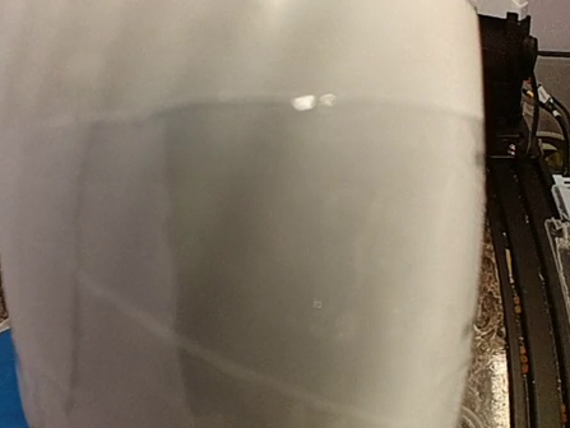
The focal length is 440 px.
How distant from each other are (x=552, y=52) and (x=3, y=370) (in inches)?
35.69

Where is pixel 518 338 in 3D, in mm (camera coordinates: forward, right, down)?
(313, 192, 98)

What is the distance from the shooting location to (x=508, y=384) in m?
0.288

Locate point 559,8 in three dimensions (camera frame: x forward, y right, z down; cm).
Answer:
(59.5, 47.5, -35.2)

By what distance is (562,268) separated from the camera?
0.345 meters

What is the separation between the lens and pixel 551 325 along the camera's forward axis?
318 millimetres

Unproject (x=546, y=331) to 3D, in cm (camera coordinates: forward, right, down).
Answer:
(30.9, 21.8, 9.3)

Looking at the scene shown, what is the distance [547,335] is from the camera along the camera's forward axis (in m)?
0.307

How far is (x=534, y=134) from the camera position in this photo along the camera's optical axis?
45.9 centimetres

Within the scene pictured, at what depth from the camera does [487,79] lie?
1.501 ft

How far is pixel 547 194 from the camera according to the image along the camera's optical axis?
416 millimetres

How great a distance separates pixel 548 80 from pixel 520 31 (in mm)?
231

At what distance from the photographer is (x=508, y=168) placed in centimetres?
45.3

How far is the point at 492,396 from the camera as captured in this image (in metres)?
0.283
